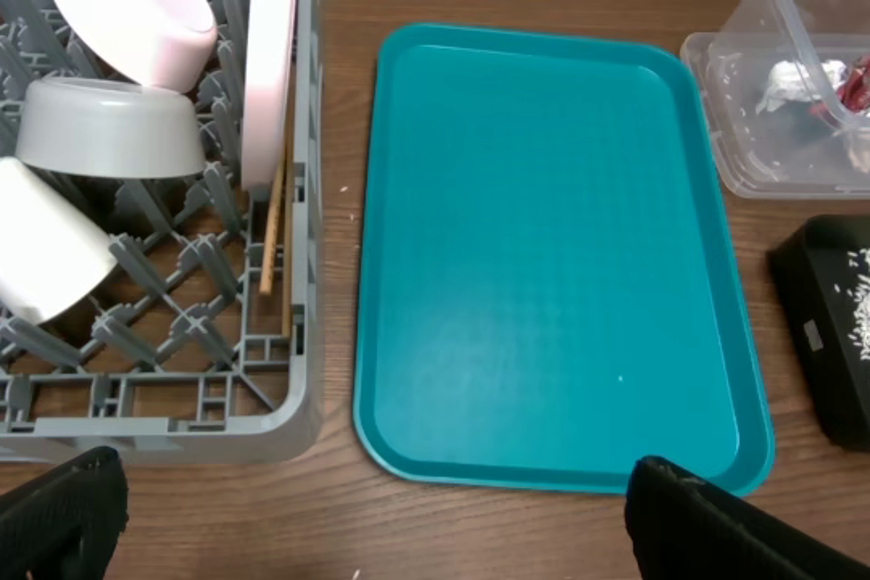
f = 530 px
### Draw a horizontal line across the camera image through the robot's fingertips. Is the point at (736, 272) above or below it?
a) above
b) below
a)

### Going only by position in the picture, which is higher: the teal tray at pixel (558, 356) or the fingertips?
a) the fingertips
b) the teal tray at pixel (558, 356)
b)

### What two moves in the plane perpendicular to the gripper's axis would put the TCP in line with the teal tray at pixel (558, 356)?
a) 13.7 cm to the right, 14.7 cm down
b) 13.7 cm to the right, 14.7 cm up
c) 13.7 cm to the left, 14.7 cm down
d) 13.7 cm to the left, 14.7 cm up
a)

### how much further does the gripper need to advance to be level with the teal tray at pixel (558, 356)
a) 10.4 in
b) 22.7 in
a)

